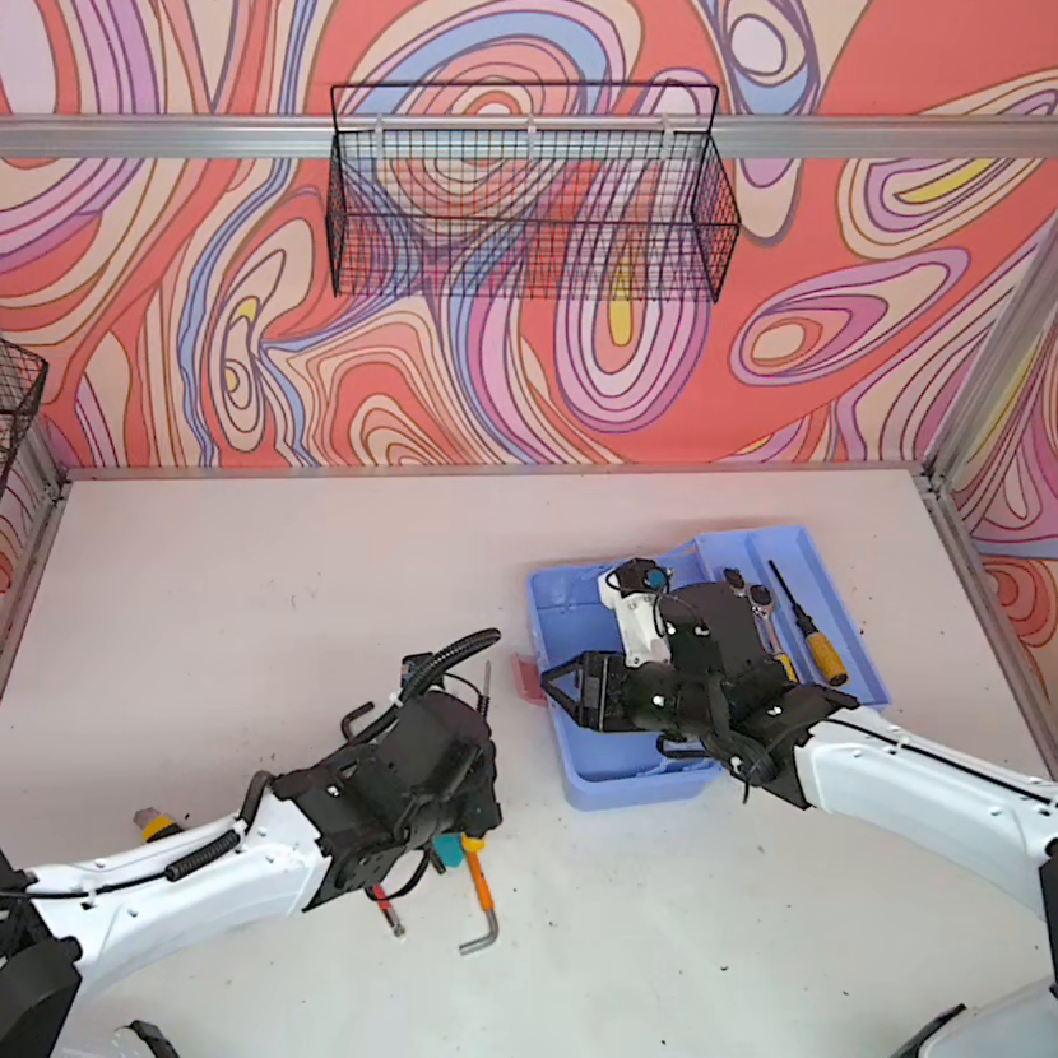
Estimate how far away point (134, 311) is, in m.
1.089
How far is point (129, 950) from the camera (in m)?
0.477
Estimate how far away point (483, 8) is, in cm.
86.4
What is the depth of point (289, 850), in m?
0.564
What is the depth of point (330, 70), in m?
0.902
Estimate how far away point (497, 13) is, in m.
0.865
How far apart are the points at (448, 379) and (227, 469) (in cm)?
32.9
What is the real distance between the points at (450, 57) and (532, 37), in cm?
7.9
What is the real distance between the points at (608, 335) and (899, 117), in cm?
36.8
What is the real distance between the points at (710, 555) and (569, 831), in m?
0.326
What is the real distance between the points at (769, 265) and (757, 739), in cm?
62.6
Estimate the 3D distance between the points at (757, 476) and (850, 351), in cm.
20.0
